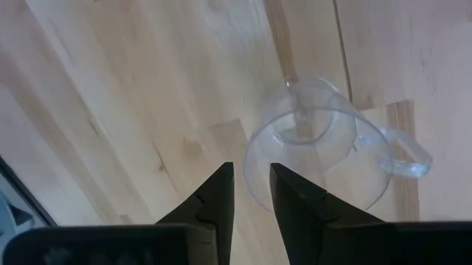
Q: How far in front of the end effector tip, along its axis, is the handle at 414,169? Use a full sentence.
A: To be level with the handle at 414,169, the gripper must still advance 3.2 in.
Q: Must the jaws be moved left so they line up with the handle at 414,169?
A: no
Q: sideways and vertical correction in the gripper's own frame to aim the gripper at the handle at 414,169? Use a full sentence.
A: To center the handle at 414,169 on the tool axis, the gripper moves 5.5 in right and 1.8 in down.
